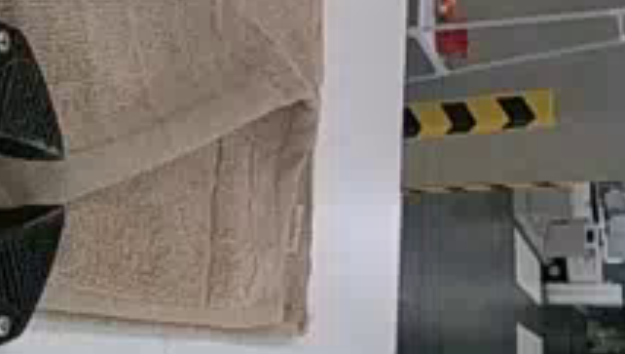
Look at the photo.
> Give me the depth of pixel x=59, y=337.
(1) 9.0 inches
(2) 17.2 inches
1
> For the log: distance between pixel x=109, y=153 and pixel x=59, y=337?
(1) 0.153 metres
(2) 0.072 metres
2
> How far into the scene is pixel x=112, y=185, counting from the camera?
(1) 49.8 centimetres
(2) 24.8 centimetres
2
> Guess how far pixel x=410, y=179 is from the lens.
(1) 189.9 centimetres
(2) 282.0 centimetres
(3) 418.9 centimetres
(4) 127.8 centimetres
2
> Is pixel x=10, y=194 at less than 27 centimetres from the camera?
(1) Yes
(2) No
1
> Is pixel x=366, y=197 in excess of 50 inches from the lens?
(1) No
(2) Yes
1
